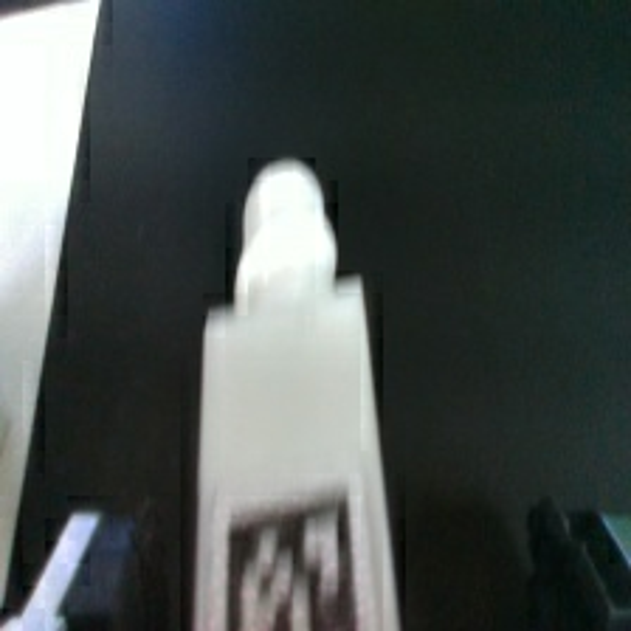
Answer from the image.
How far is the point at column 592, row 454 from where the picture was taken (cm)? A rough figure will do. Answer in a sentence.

The point at column 592, row 454 appears at a camera distance of 10 cm.

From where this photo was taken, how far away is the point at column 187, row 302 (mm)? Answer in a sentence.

The camera sees the point at column 187, row 302 at a depth of 126 mm.

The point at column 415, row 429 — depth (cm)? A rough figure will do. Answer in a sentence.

The point at column 415, row 429 has a depth from the camera of 11 cm.

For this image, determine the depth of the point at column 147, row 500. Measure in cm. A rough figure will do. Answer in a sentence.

The point at column 147, row 500 sits 11 cm from the camera.

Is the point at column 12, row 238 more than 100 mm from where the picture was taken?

yes

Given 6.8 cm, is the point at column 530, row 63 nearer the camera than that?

no

